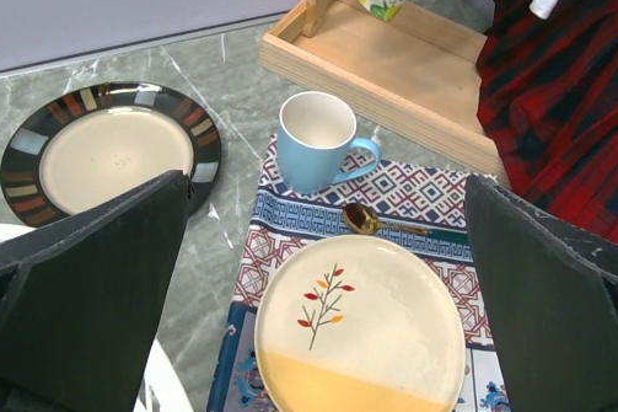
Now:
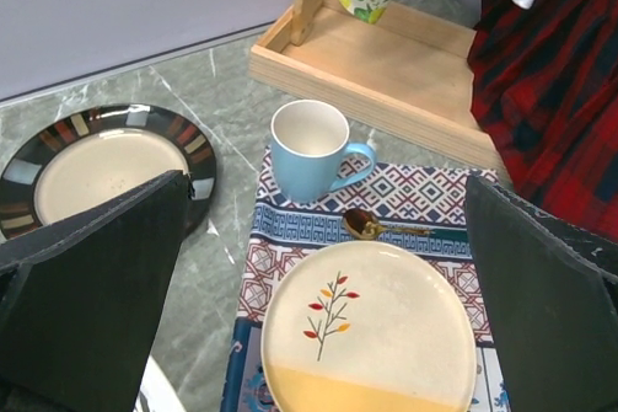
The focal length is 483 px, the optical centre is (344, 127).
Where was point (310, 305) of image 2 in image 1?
[305, 295]
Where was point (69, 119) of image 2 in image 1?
[78, 93]
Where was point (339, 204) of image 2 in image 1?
[340, 198]
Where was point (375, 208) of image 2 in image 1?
[375, 204]
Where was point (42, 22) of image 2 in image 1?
out of view
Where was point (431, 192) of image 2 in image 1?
[432, 192]
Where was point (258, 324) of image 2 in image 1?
[253, 309]
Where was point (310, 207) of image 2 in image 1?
[311, 198]
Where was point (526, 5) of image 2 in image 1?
[544, 15]
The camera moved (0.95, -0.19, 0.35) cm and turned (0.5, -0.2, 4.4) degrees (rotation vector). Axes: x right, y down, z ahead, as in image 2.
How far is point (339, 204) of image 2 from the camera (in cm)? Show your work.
Same point in image 1: (340, 198)
Lens distortion: small
Without the rotation = (340, 198) rotated by (-0.5, 0.2, -4.4) degrees = (347, 202)
Disparity in x = 347 − 339 = 8 px, too small to triangulate
Depth by eye ≈ 57.3 cm
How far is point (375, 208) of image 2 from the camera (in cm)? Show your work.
Same point in image 1: (375, 204)
Lens distortion: small
Without the rotation = (375, 204) rotated by (-0.5, 0.2, -4.4) degrees = (383, 206)
Disparity in x = 383 − 375 = 8 px, too small to triangulate
Depth by eye ≈ 57.8 cm
